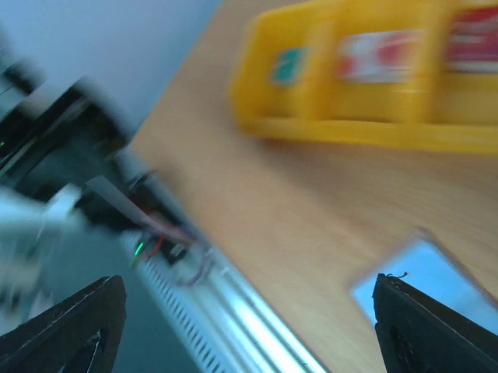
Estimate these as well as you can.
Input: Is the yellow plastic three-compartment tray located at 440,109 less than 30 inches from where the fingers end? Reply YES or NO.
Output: YES
